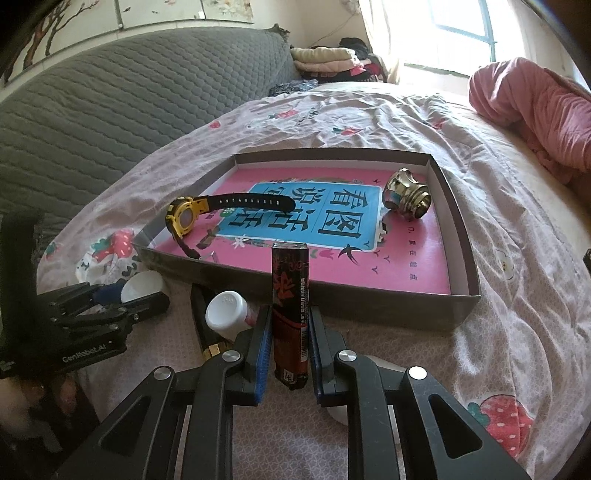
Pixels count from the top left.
the spot at pixel x=376, y=133 distance to camera (cm):
39
the spot at pixel x=280, y=80 behind the spot at pixel x=272, y=212 (depth) (cm):
97
the spot at pixel x=115, y=184 depth from viewpoint (cm):
47
nearest to cam (the spot at pixel x=332, y=242|the spot at pixel x=212, y=377):
spot at pixel x=212, y=377
the spot at pixel x=376, y=133 to the spot at pixel x=132, y=188 dist (cm):
53
the spot at pixel x=132, y=188 depth (from camera) (cm):
40
